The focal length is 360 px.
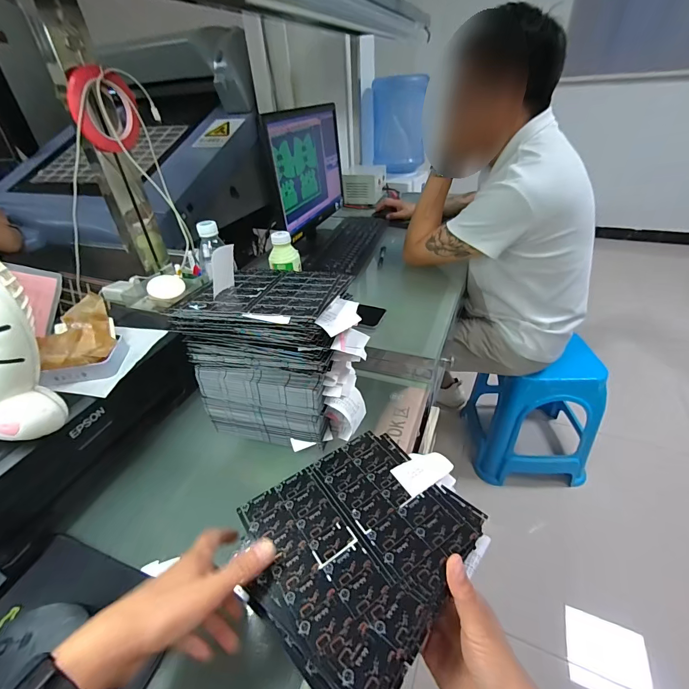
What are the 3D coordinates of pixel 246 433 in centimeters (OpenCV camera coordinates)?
(-14.1, 12.7, 51.4)

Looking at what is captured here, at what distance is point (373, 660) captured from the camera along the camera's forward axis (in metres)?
0.257

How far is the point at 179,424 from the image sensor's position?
56.2 centimetres

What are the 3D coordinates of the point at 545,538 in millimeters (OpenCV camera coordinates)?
(810, 782, 1440)

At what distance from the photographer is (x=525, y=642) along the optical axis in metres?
1.464

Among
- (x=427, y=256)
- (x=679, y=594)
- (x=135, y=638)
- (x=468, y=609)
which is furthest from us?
(x=679, y=594)

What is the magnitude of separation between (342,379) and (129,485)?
0.333 m

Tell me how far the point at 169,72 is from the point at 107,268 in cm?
77.9

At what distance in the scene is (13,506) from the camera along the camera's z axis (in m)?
0.365

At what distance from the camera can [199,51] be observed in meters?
1.313

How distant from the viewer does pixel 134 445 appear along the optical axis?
501mm

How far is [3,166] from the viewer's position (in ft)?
5.227

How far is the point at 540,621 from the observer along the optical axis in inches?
56.33

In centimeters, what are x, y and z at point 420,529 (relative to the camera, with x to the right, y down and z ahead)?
(7.0, 17.0, 32.9)

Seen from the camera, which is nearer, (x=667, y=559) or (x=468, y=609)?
(x=468, y=609)

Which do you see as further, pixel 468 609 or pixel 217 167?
pixel 217 167

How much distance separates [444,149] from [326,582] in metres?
0.919

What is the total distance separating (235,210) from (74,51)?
0.949 m

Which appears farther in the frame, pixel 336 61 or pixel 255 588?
pixel 336 61

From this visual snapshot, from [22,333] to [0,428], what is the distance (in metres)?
0.095

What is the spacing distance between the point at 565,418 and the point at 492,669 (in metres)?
1.370

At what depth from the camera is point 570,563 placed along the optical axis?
141.0 centimetres

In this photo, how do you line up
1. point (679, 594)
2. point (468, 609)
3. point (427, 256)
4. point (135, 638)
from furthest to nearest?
point (679, 594) → point (427, 256) → point (468, 609) → point (135, 638)
